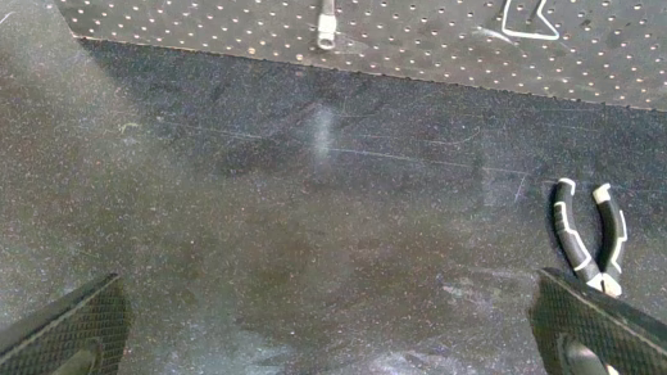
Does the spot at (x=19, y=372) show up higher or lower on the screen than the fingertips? lower
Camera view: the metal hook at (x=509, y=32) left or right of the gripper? right
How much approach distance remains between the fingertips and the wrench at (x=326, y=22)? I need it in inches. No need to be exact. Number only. 12
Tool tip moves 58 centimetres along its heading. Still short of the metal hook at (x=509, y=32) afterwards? no
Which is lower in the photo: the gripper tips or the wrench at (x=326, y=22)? the gripper tips
